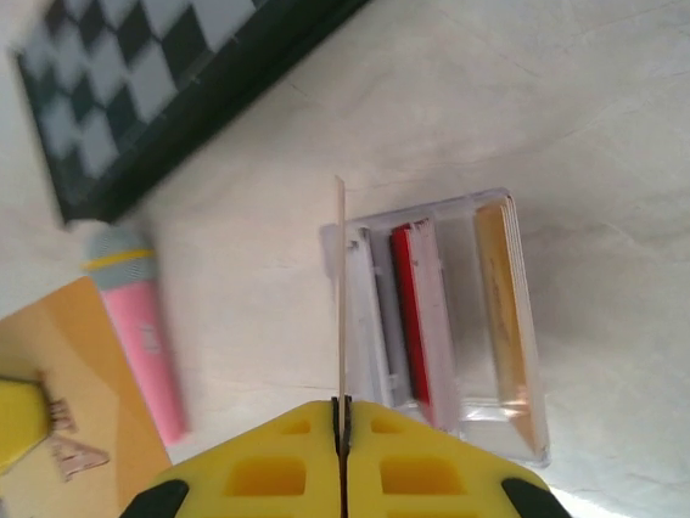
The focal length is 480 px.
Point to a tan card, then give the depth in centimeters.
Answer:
(61, 381), 13.5 centimeters

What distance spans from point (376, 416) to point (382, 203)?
20.0 cm

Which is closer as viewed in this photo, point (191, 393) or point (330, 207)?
point (330, 207)

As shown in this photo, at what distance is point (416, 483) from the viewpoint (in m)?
0.071

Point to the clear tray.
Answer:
(438, 207)

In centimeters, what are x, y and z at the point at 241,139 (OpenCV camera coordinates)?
(-7.2, -8.3, 32.9)

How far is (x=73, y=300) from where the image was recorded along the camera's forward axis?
136 millimetres

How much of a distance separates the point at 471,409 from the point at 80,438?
0.608 feet

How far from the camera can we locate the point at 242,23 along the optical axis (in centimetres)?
26.7

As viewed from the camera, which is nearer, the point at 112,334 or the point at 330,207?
the point at 112,334

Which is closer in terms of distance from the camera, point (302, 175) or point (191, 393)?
point (302, 175)

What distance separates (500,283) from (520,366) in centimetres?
2.9

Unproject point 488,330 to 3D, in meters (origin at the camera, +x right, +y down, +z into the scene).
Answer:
(0.072, 0.036, 0.243)

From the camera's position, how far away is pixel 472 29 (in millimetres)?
236

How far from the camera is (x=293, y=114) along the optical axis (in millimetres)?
302

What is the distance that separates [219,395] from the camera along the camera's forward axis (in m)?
0.365

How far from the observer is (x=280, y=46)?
0.277 m

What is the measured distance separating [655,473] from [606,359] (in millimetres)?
51

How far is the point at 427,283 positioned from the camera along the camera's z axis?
19.3 centimetres
